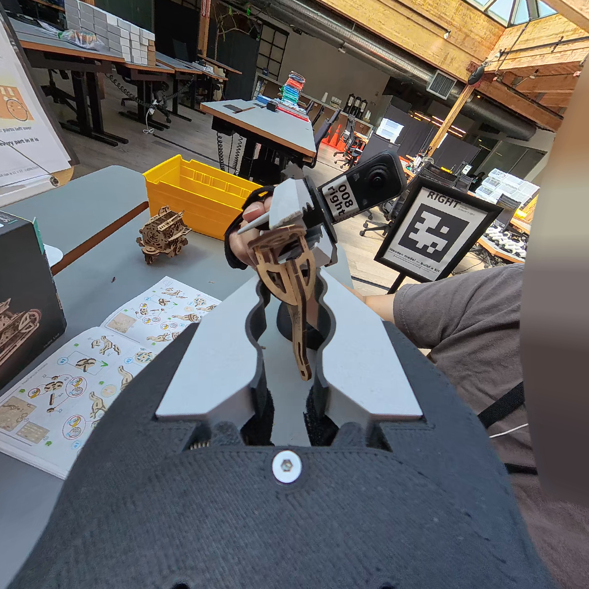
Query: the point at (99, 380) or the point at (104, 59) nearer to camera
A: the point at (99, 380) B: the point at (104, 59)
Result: A: the point at (99, 380)
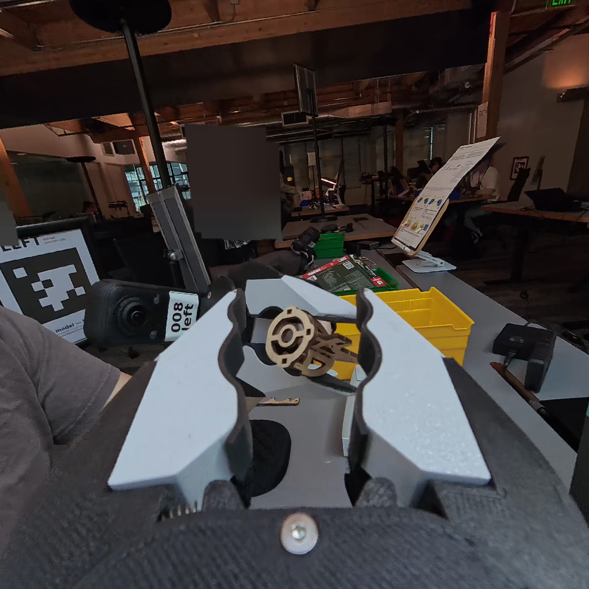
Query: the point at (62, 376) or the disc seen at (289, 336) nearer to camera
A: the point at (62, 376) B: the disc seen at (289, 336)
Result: B: the disc seen at (289, 336)
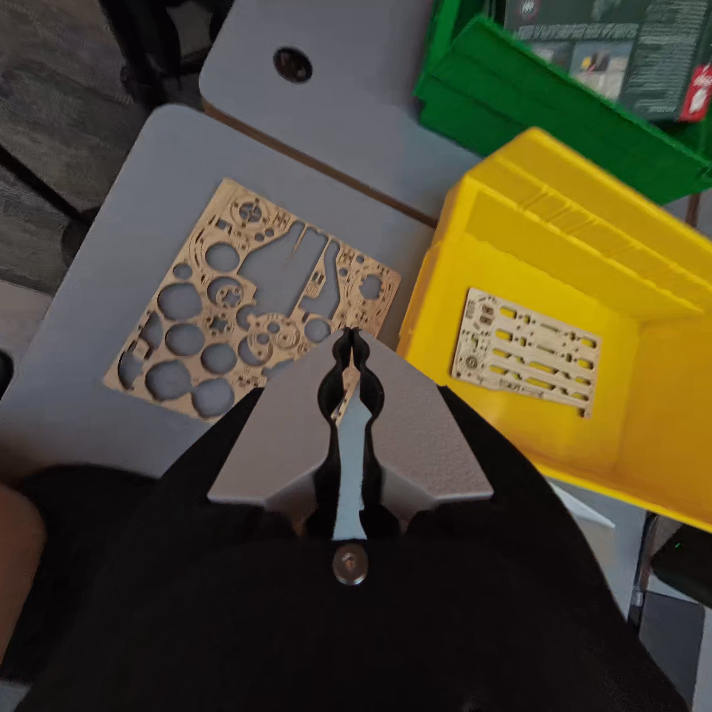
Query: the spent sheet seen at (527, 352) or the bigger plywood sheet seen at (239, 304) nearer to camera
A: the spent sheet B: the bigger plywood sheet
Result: B: the bigger plywood sheet
